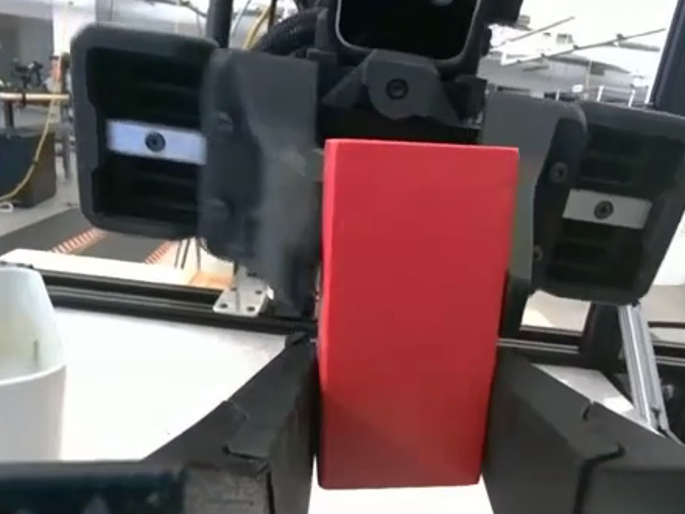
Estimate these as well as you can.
depth from camera for the point at [343, 126]
No need to be exact.
Answer: 15 centimetres
I want to know how far the point at [196, 228] is from the red block seen at [405, 312]. No need to be exact.
Answer: 9 centimetres
Depth estimate for the point at [670, 494], please. No need to be exact.
Answer: 5 centimetres
In this photo, does the point at [589, 349] lie less than 30 centimetres from the point the shot was taken from? True or false?
Answer: false
Work out how far the red block seen at [405, 312] is from the camera's viewpoint. No need to be exact.
Answer: 8 centimetres
Say the depth of the point at [607, 176]. No need to be exact.
Answer: 15 centimetres
What's the range from the camera to the point at [196, 228]? No need to be exact.
Answer: 16 centimetres
What is the Euclidean distance between the point at [343, 126] and the point at [22, 201]? No need to be exact.
Answer: 456 centimetres
